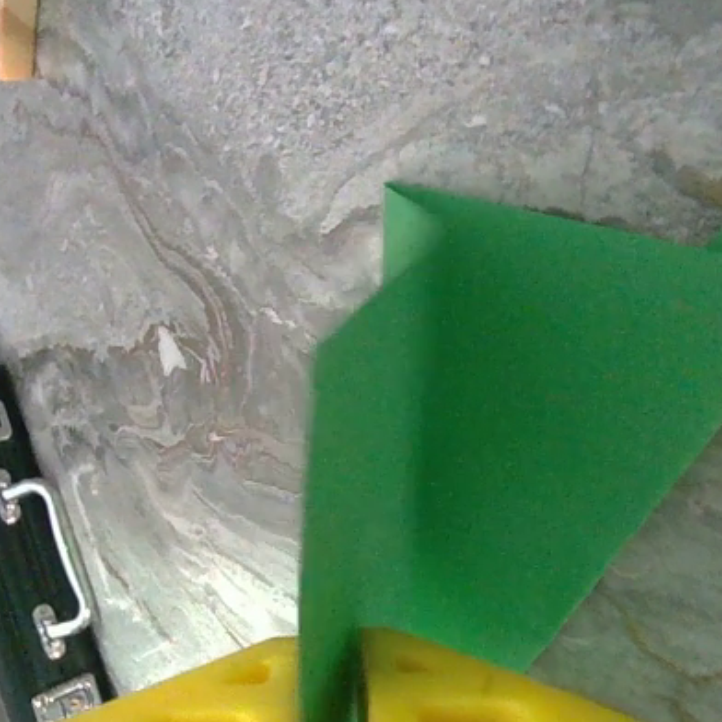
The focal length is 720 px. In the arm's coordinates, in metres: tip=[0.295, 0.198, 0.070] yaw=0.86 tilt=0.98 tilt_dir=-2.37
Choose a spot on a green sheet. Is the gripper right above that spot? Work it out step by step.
Green sheet: at (538, 367)
Spot straight below the gripper: (577, 543)
Error right in the image ≈ -0.008 m
Error up in the image ≈ 0.029 m
Image right, in the arm's axes = (cos(yaw), sin(yaw)) = (cos(0.86), sin(0.86)) = (0.652, 0.758)
Image up, in the arm's axes = (-sin(yaw), cos(yaw)) = (-0.758, 0.652)
Move = error right · image right + error up · image up = -0.008 · (0.652, 0.758) + 0.029 · (-0.758, 0.652) = (-0.027, 0.013) m
Target = tip + move = (0.295, 0.198) + (-0.027, 0.013) = (0.268, 0.211) m
Length of the move = √((-0.027)² + 0.013²) = 0.030 m
Lined up (within 0.02 m)? 0.030 ≥ 0.02, so no
